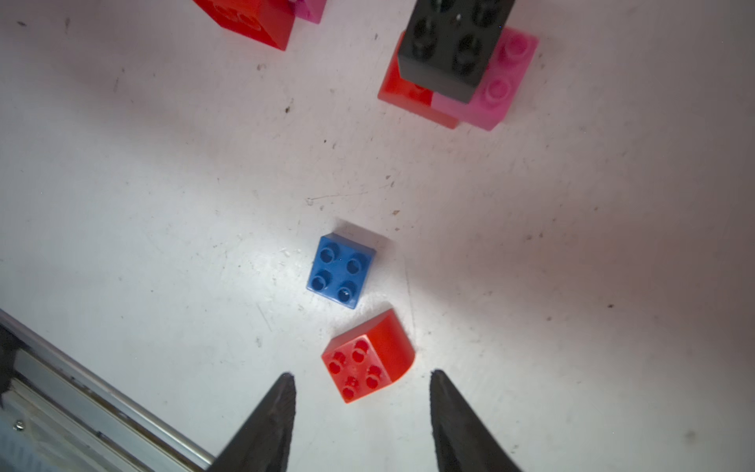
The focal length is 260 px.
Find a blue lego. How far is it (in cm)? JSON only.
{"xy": [342, 269], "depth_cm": 15.5}
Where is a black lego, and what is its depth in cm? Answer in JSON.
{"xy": [449, 41], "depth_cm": 9.9}
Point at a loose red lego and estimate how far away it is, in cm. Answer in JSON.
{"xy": [368, 358], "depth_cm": 15.8}
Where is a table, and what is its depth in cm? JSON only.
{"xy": [122, 204], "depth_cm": 20.0}
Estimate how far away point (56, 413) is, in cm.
23.2
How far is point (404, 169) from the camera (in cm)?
16.1
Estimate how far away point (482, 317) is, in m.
0.161
